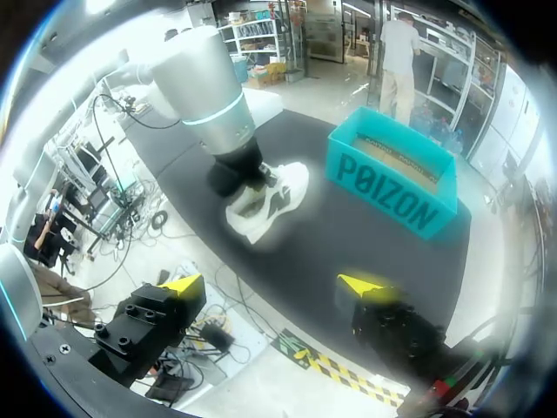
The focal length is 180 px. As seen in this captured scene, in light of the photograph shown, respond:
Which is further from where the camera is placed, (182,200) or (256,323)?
(256,323)

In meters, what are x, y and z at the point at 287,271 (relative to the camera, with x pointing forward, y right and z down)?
(0.434, 0.037, 0.147)

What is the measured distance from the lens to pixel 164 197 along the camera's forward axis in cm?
167.5

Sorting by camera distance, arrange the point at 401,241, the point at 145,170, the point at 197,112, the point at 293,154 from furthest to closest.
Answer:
the point at 145,170, the point at 293,154, the point at 401,241, the point at 197,112

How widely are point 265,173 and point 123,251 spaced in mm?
1882

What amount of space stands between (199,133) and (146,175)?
7.595ft

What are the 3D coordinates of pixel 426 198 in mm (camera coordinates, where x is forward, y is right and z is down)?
(328, 374, -30)

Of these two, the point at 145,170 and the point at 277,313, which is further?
the point at 145,170

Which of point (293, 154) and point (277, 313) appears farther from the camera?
point (277, 313)

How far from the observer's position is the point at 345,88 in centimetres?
266.1

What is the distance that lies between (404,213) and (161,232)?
172.7 cm

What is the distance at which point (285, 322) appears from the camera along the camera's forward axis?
0.988m

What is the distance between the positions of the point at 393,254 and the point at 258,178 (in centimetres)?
40.4

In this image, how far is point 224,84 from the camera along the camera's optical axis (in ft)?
0.574

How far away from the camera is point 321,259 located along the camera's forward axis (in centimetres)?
43.7

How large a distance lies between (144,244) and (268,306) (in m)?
1.265

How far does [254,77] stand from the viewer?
2.699 metres

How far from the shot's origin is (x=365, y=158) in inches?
15.92

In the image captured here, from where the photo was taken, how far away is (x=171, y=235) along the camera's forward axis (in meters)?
1.418

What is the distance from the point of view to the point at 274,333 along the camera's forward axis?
3.129 ft

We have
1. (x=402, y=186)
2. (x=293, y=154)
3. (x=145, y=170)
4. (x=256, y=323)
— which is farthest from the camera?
(x=145, y=170)

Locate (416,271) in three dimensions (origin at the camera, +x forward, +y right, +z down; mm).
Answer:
(371, 398, 166)

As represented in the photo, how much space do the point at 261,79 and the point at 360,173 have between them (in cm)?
323.7
